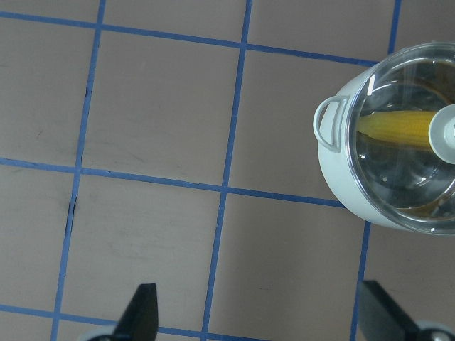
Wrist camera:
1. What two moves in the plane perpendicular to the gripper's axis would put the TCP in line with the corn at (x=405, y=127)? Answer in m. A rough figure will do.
right 0.23; up 0.09
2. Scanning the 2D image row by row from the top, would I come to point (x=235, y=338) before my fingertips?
no
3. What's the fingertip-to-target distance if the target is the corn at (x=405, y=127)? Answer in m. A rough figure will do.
0.39
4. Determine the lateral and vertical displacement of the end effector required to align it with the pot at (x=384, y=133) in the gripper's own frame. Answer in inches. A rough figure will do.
right 8; up 3
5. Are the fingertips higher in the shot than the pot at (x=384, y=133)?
no
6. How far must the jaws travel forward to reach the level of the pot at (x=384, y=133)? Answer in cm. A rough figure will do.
31
